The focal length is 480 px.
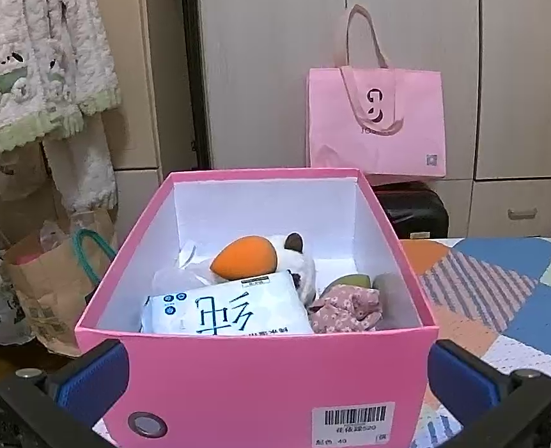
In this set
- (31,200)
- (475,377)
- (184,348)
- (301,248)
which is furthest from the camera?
(31,200)

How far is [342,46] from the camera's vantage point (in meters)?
1.076

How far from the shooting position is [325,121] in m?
1.045

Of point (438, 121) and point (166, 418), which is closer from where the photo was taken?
point (166, 418)

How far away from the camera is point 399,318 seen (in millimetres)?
319

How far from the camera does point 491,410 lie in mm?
77

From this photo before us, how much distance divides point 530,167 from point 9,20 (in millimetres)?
1345

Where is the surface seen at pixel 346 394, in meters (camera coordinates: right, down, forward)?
(0.040, 0.096, 0.254)

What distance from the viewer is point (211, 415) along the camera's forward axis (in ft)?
0.860

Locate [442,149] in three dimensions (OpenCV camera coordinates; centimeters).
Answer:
(37.7, -17.0, 102.5)

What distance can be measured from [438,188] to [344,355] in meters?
1.074

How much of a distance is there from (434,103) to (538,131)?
15.38 inches

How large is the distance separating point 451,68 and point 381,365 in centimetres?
104.5

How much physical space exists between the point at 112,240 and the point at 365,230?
937 millimetres

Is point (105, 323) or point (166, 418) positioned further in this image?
point (105, 323)

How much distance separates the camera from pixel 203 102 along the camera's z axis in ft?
3.831

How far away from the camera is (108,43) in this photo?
46.04 inches

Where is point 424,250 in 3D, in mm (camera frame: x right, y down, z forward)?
(179, 31, 553)

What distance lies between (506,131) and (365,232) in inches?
36.41

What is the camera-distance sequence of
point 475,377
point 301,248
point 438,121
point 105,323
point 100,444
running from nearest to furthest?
point 100,444 → point 475,377 → point 105,323 → point 301,248 → point 438,121

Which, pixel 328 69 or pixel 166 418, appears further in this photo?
pixel 328 69

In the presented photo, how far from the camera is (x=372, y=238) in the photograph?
1.378 ft

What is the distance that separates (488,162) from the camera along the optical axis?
1198 mm
